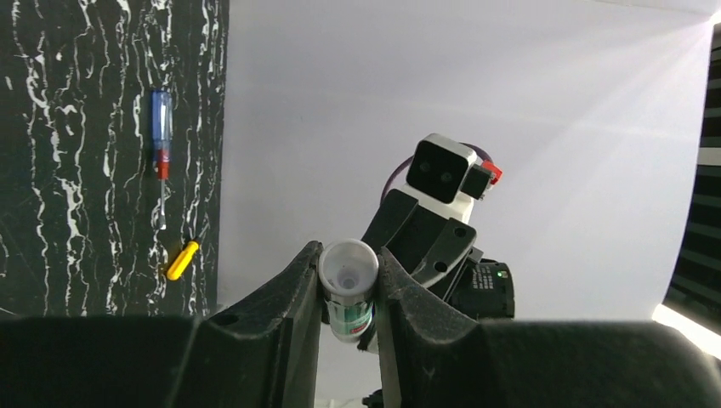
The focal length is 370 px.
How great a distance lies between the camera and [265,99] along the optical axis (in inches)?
31.00

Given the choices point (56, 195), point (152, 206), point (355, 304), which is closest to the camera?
point (355, 304)

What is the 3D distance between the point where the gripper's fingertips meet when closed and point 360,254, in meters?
0.031

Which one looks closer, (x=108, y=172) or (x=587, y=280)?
(x=108, y=172)

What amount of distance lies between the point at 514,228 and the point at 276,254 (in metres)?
0.517

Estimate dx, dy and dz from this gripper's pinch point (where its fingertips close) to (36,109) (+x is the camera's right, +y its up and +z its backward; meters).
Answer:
(-0.280, 0.105, -0.173)

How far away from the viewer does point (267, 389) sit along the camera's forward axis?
59 mm

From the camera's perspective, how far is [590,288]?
2.547ft

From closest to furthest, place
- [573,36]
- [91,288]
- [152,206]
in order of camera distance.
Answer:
[91,288]
[152,206]
[573,36]

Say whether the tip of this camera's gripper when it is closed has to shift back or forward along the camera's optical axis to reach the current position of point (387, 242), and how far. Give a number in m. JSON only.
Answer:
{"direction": "forward", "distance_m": 0.107}

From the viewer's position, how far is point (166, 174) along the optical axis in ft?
1.706

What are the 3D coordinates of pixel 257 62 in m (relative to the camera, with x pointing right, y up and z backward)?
(-0.206, 0.310, -0.782)

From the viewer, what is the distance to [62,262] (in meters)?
0.369

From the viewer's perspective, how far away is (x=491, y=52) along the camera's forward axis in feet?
2.467

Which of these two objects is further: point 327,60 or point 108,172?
point 327,60

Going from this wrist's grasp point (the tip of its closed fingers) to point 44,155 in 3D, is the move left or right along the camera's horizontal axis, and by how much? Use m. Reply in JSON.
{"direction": "left", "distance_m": 0.283}

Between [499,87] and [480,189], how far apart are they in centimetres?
56.9

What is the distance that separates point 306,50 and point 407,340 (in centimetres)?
80.5

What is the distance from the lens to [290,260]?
817mm

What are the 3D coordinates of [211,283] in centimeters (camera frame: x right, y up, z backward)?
(-30.4, -16.2, -78.1)

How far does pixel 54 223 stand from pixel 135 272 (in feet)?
0.533

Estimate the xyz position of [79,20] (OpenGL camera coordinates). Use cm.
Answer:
(-27.2, 18.5, -35.9)

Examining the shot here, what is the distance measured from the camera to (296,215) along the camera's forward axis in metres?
0.806

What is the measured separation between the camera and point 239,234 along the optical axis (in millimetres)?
813

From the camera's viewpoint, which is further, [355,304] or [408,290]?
[355,304]

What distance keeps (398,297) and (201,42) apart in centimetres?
66.8

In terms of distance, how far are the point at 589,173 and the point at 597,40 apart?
0.271 meters
